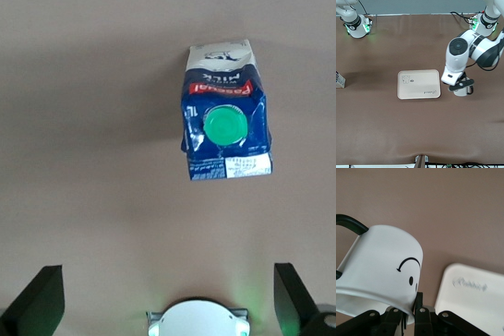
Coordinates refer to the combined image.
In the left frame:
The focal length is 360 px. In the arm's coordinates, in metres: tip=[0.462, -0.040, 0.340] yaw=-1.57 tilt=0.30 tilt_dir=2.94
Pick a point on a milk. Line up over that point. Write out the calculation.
Milk: pixel (226, 123)
Where the gripper would land: (188, 139)
Offset right in the picture ≈ 0.031 m
Offset up in the picture ≈ 0.018 m
Picture right, in the arm's axes = (cos(yaw), sin(yaw)) = (cos(-1.57), sin(-1.57)) = (0.001, -1.000)
Picture up, in the arm's axes = (-sin(yaw), cos(yaw)) = (1.000, 0.001)
Move = offset right × picture right + offset up × picture up = 0.031 × (0.001, -1.000) + 0.018 × (1.000, 0.001) = (0.018, -0.031) m
Target = tip + move = (0.462, -0.040) + (0.018, -0.031) = (0.480, -0.071) m
Length of the move = √(0.018² + (-0.031)²) = 0.036 m
Already lined up (within 0.02 m)? 0.036 ≥ 0.02, so no
